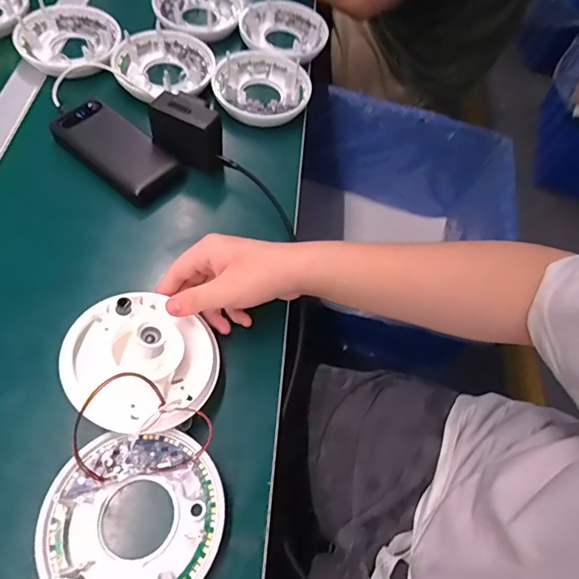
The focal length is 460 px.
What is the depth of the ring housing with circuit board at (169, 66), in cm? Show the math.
Endpoints: (110, 66), (215, 66)
True size ≈ 14.4 cm
Apparent size = 215 − 110 = 105 px
Depth = focal length × true size / apparent size = 460 × 14.4 / 105 = 63.1 cm
